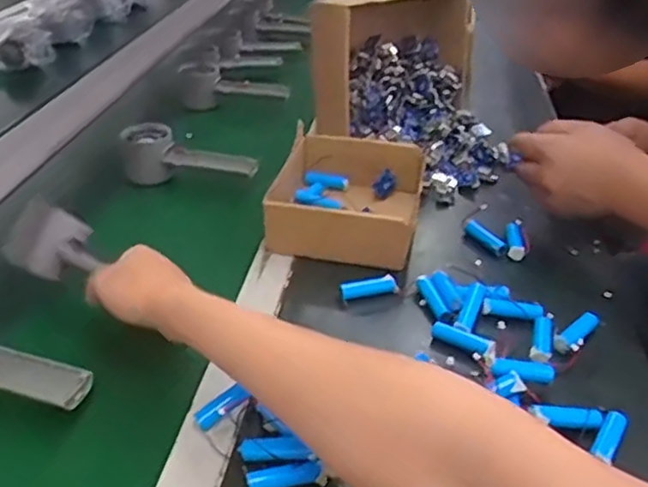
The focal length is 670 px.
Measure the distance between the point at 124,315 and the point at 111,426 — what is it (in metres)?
0.08

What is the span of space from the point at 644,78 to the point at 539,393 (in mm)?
847

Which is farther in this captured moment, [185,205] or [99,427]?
[185,205]

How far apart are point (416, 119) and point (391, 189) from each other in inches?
5.80

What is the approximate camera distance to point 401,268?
0.62 meters

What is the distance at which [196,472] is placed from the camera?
43.5 centimetres

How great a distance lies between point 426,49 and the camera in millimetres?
874

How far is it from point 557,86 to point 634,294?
35.98 inches

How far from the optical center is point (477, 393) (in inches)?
12.26

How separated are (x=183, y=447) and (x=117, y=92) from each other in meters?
0.59

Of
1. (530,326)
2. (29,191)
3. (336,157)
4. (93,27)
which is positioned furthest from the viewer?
(93,27)

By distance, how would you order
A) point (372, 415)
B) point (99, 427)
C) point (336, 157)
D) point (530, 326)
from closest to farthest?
point (372, 415), point (99, 427), point (530, 326), point (336, 157)

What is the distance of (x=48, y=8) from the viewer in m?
1.13

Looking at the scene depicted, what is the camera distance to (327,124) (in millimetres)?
843

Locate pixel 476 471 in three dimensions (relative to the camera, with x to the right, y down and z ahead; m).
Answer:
(0.066, 0.099, 0.291)

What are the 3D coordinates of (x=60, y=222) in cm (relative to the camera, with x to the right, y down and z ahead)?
(-22.2, -1.8, 56.4)

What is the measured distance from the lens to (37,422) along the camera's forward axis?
0.47 m

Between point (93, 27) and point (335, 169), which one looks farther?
point (93, 27)

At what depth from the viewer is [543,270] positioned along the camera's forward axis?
73.6 cm

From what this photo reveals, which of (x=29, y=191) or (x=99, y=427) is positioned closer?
(x=99, y=427)

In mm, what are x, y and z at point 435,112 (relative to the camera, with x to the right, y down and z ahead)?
(144, -170, 870)

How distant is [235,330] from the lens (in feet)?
1.28

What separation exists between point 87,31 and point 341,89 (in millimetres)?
598
